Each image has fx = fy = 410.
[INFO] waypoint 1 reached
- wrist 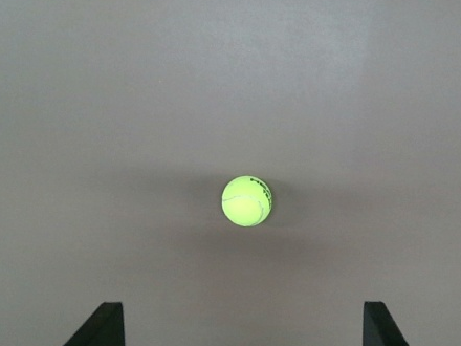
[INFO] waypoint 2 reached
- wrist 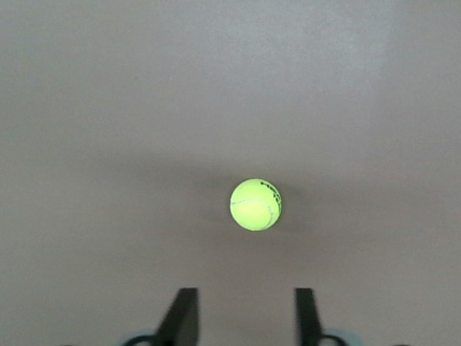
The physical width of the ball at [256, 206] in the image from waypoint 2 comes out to six centimetres.
